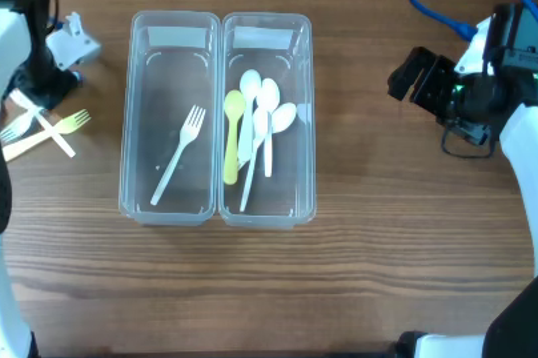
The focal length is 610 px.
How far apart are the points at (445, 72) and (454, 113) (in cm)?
5.7
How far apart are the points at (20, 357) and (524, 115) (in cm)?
56.5
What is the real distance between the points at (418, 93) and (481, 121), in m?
0.09
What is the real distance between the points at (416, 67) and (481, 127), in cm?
10.9
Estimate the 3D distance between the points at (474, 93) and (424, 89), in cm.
7.7
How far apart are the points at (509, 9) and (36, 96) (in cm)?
59.2
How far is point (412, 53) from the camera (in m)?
0.75
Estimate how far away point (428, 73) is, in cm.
73.0
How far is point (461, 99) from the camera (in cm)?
69.1
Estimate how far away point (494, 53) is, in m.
0.64
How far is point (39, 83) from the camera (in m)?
0.83
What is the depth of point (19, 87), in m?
0.86
